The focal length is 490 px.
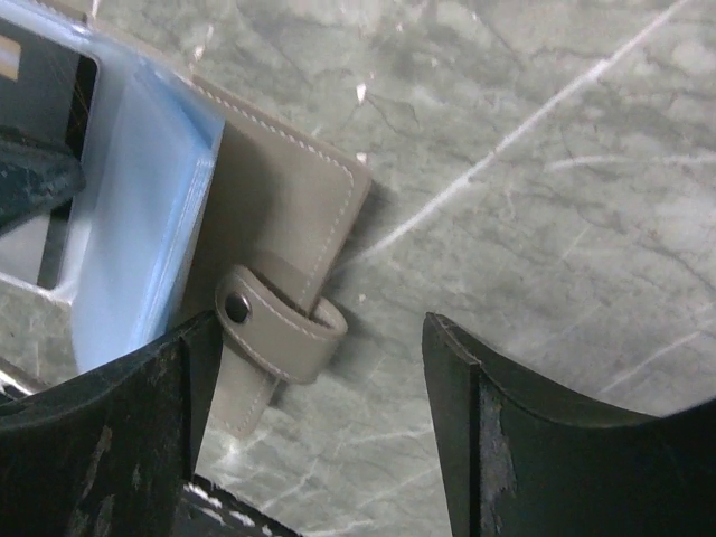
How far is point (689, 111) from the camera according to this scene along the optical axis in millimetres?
120

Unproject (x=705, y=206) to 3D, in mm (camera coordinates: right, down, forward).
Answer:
(89, -16, 127)

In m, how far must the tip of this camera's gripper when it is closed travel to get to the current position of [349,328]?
0.014

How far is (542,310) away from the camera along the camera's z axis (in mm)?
145

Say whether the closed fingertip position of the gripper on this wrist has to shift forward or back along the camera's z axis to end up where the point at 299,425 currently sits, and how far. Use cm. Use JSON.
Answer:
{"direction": "forward", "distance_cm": 2.9}

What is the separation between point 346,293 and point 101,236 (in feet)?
0.265

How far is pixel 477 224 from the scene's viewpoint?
0.140 meters

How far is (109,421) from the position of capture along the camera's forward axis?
7.6 centimetres

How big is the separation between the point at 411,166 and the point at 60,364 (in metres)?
0.162

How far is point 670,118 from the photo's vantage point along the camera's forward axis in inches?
4.79

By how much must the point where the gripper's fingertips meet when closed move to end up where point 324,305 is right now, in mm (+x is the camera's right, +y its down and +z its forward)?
(1, -6, 2)

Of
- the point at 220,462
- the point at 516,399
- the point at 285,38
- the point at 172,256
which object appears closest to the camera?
the point at 516,399

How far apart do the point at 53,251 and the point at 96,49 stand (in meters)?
0.073

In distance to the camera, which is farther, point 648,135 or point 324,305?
point 324,305

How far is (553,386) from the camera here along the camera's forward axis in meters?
0.089

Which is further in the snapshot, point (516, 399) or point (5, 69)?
point (5, 69)

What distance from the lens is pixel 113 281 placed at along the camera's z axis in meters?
0.138

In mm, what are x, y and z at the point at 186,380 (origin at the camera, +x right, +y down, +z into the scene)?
(-41, 27, 114)

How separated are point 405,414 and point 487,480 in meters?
0.082

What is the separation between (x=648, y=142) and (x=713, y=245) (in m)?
0.033

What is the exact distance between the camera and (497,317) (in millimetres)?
148

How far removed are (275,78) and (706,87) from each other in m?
0.109

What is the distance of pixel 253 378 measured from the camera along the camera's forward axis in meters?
0.165

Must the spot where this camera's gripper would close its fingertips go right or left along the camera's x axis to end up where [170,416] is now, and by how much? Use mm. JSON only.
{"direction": "left", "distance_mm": 29}

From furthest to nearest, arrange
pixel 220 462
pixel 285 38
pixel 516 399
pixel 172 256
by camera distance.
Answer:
1. pixel 220 462
2. pixel 285 38
3. pixel 172 256
4. pixel 516 399

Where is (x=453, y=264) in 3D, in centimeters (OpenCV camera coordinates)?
(2.8, -0.1, 14.5)
